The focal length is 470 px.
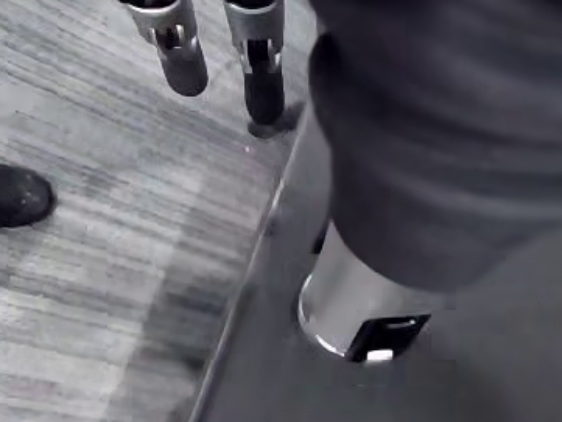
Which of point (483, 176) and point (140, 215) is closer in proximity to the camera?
point (483, 176)

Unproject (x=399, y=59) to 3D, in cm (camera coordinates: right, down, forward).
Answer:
(1.6, -2.0, 6.2)

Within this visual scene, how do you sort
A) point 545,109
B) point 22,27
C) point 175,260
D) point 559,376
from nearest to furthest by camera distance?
point 545,109 < point 559,376 < point 22,27 < point 175,260

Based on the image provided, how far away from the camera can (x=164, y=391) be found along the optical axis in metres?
0.64

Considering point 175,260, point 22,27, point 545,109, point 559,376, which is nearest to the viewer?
point 545,109

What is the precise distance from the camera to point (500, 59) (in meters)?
0.06

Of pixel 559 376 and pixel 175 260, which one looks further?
pixel 175 260

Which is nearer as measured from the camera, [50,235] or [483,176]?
[483,176]

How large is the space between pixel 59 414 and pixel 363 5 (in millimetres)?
646

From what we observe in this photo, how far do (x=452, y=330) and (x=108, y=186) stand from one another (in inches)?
18.87

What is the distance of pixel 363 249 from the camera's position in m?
0.09

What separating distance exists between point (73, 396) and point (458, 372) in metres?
0.53

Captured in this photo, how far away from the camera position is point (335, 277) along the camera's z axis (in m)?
0.12

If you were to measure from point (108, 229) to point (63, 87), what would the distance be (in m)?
0.17

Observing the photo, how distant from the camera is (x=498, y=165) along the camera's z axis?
0.07 m

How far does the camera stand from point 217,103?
0.62 meters

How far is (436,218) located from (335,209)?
0.067ft

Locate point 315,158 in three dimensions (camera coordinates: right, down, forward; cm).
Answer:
(2.8, -4.2, 37.9)

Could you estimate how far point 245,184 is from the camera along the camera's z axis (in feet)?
2.14

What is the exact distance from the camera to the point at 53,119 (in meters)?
0.55

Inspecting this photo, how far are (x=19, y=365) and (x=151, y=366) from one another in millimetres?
143

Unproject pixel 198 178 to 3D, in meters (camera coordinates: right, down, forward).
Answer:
(-0.107, -0.043, 0.625)

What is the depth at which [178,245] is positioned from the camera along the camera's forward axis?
62.4cm
